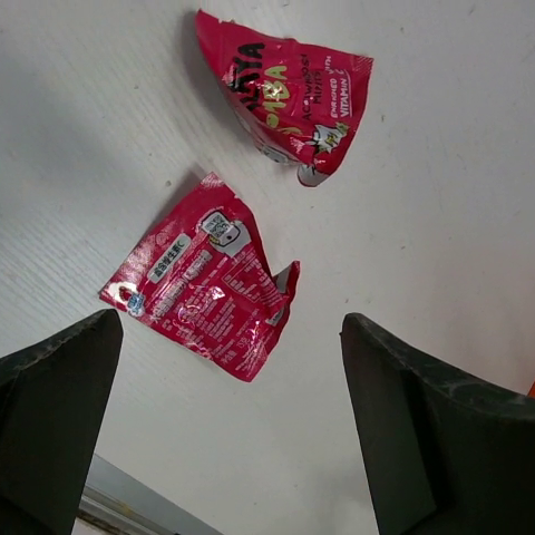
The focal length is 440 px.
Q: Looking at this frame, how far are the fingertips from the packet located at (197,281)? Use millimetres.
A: Approx. 93 millimeters
